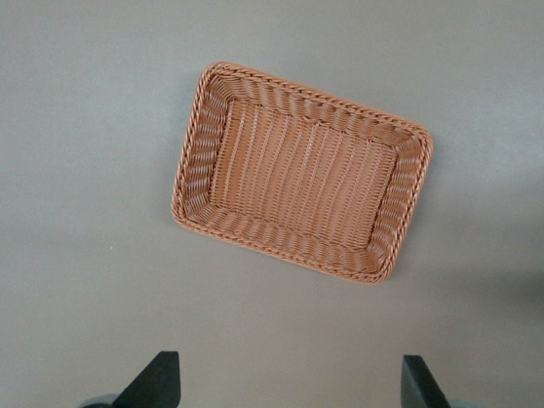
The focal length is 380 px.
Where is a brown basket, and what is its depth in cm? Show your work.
Pixel: (200, 150)
Edge pixels: (185, 137), (413, 211)
Apparent span = sqrt((413 - 185)**2 + (211 - 137)**2) = 240 px
Real span ~ 34.7 cm
Distance = focal length * real span / apparent span = 380 * 34.7 / 240 = 54.9 cm
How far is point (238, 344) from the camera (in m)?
0.67
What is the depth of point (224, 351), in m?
0.67
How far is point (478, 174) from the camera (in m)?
0.61
